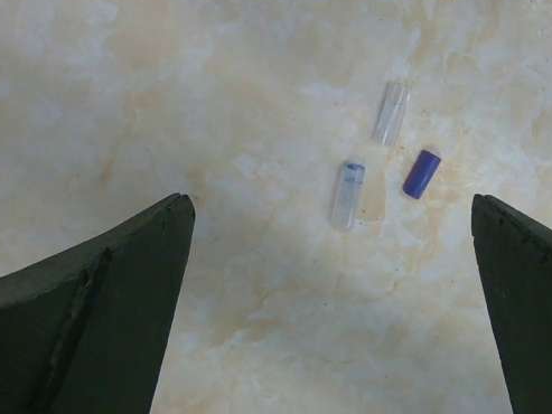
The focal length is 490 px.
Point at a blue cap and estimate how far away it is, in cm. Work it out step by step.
Location: (426, 165)
Edges: (410, 196), (432, 153)
Span in the image = √((432 − 410)² + (196 − 153)²) = 48 px
Physical span ≈ 3.0 cm
Distance from the camera = focal length × physical span ÷ span in the image = 490 × 3.0 ÷ 48 = 30.6 cm
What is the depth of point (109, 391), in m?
0.093
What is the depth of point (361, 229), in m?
0.319
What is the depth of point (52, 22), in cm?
30.0
